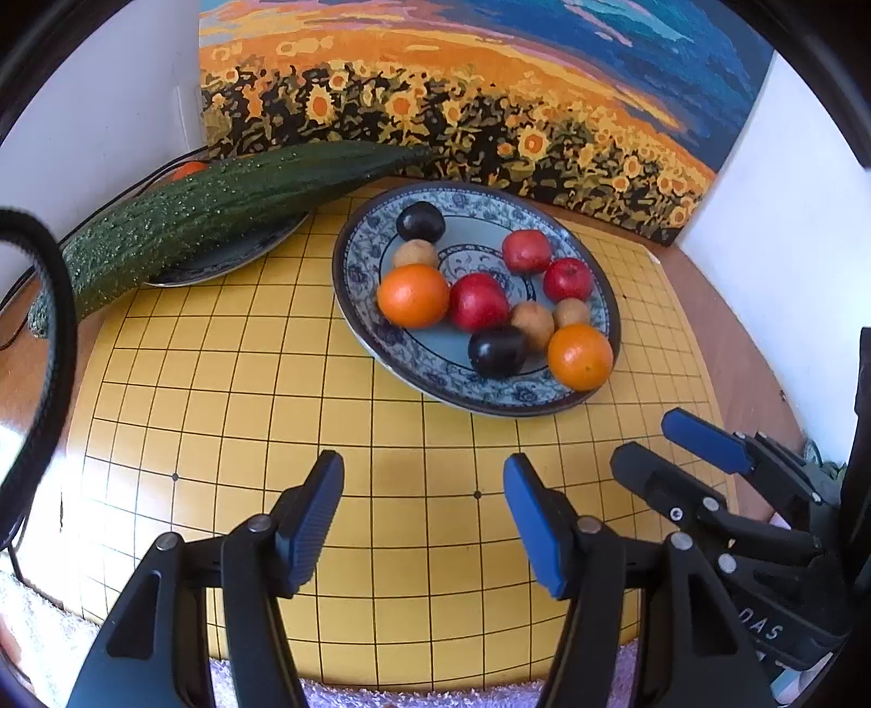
From the camera's point of view, is the smaller plate near (228, 256) or the orange fruit near (412, 293) farther away?
=> The smaller plate
Camera distance of the blue-patterned plate near (430, 360) in mm?
=> 158 mm
Which is farther out, the sunflower painting near (549, 109) or the yellow gridded board near (216, 389)?
=> The sunflower painting
For my lab report, what is the width of the orange fruit near (412, 293) in mm?
=> 32 mm
